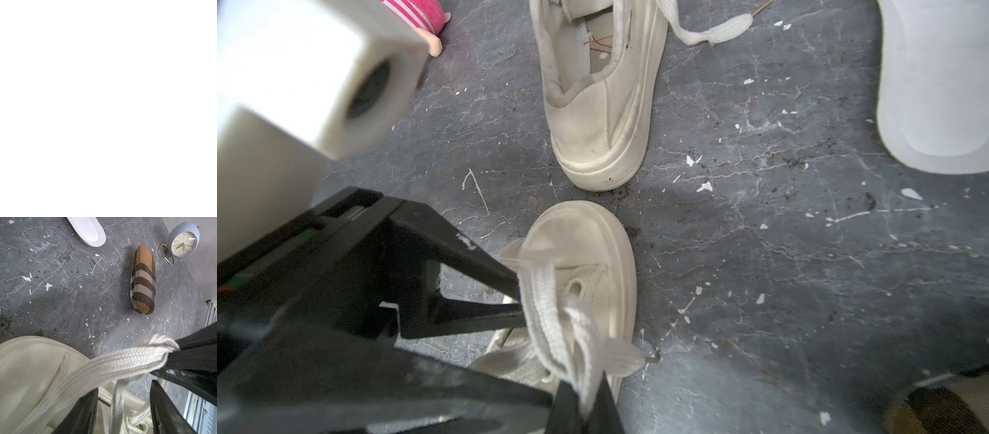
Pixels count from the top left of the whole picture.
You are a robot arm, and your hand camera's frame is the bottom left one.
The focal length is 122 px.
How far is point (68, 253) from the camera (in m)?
0.20
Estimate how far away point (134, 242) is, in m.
0.32
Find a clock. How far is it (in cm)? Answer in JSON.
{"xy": [183, 241], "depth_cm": 36.0}
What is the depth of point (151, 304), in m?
0.24
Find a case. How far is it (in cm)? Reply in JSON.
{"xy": [143, 279], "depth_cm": 24.2}
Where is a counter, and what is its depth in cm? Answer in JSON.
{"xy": [63, 301], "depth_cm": 17.7}
